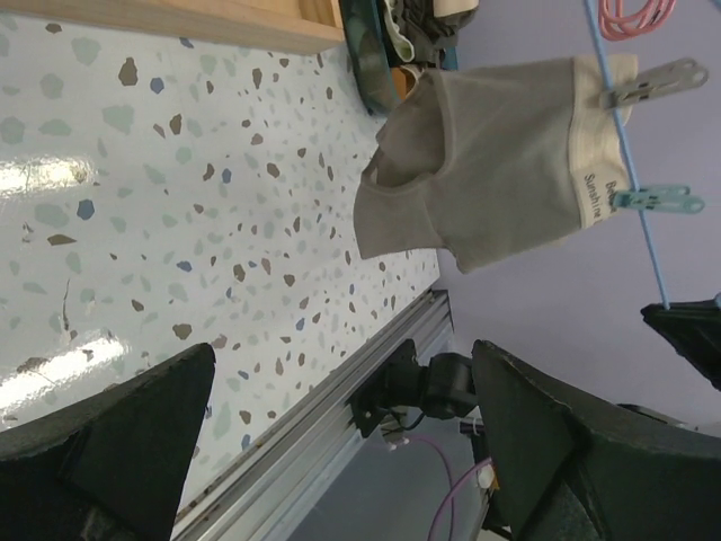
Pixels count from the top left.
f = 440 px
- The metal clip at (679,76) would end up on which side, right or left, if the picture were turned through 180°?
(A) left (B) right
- A
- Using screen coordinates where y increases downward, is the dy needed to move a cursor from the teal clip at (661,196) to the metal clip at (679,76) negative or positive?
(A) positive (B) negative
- B
